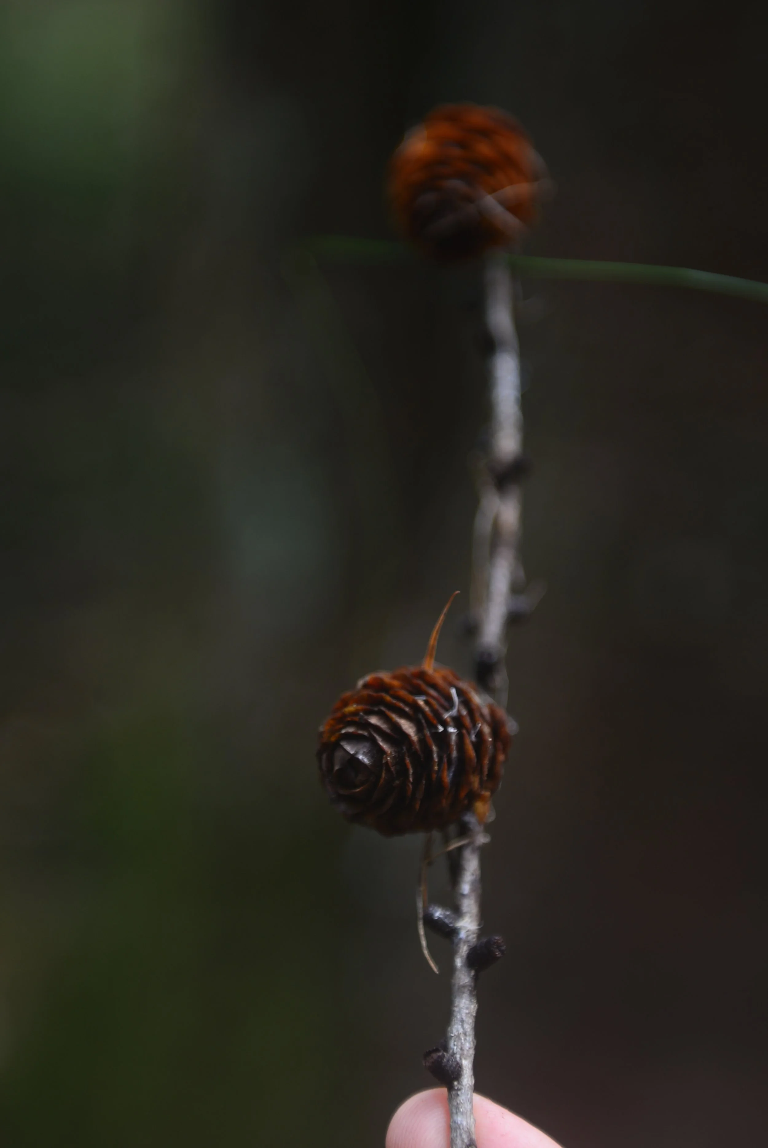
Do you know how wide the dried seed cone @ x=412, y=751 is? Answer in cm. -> Roughly 2.0 cm.
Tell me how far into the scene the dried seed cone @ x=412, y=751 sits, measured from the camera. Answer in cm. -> Roughly 9.0 cm.
